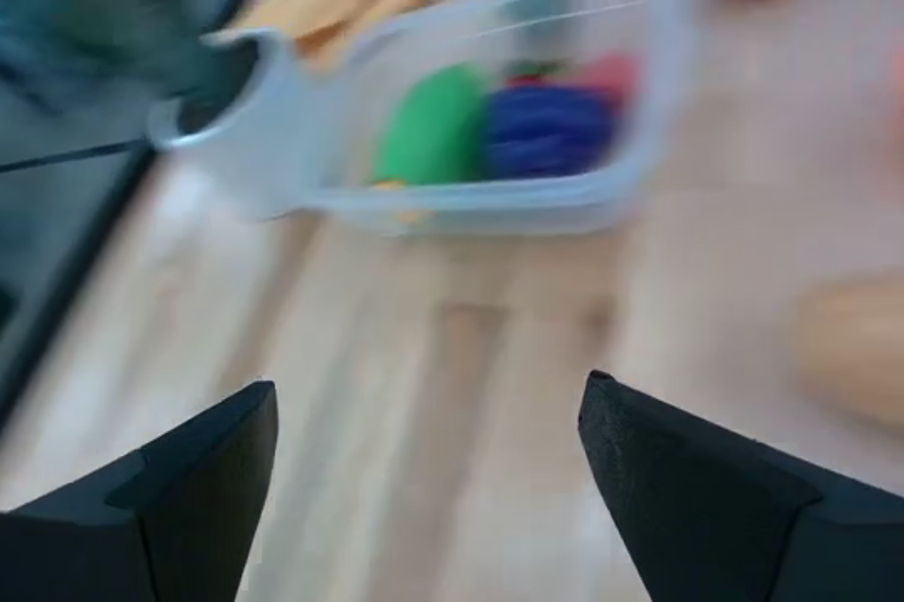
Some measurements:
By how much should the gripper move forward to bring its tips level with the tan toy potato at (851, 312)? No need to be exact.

4 cm.

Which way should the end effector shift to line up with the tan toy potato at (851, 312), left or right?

Right.

